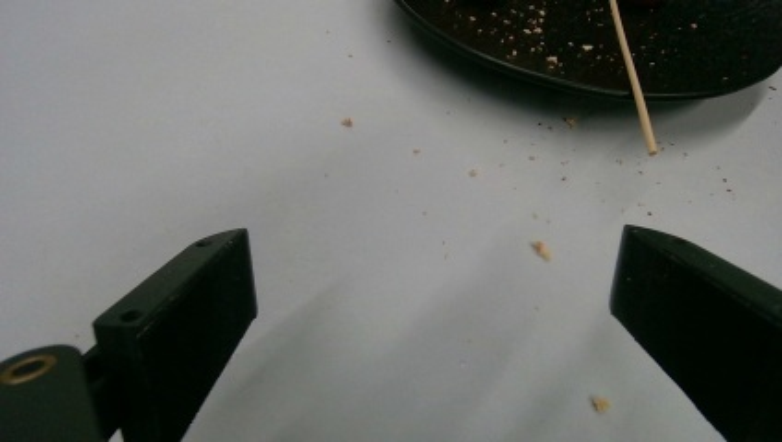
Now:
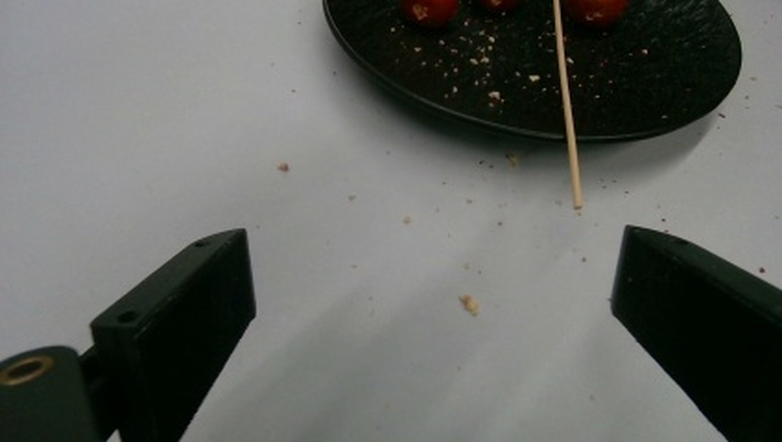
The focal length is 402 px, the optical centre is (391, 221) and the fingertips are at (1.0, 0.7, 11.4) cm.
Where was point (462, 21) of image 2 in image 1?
out of view
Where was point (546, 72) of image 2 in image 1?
[598, 43]
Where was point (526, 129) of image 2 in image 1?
[591, 86]
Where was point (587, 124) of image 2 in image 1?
[648, 84]
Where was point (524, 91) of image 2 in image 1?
[579, 58]
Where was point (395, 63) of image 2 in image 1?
[453, 28]
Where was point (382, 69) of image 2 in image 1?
[444, 30]
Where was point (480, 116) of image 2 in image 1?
[544, 73]
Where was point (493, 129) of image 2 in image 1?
[558, 86]
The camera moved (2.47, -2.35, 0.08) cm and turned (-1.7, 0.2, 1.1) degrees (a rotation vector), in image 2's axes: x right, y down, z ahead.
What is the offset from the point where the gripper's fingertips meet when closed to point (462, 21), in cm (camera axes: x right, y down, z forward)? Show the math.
In image 1: out of view, so can't triangulate
Depth by eye: about 21.4 cm
Right of the camera: about 3.8 cm
Down from the camera: about -10.8 cm
From the fingertips = (right, down, depth) - fingertips = (3.8, -10.8, 21.4) - (1.0, 0.7, 11.4) = (2.8, -11.5, 10.0) cm
Between the fingers? no
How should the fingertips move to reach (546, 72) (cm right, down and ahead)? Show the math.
In image 1: (598, 43)
Lens distortion: small
Corrected for the turn = (598, 43) rotated by (1.7, -0.2, -1.1) degrees = (595, 25)
Disparity in x = 595 - 546 = 49 px
Pixels from centre = 595 - 391 = 204 px
Depth = (focal length * move right - pixels from centre * move ahead) / disparity = (402 * 2.47 - 204 * 0.08) / 49 = (992.94 - 16.32) / 49 = 976.62 / 49 = 19.9 cm
Right of the camera = (x - centre x) * depth / focal length = (546 - 391) * 19.9 / 402 = 7.7 cm
Down from the camera = (y - centre y) * depth / focal length = (72 - 221) * 19.9 / 402 = -7.4 cm
From the fingertips = (right, down, depth) - fingertips = (7.7, -7.4, 19.9) - (1.0, 0.7, 11.4) = (6.7, -8.1, 8.5) cm
Between the fingers? no
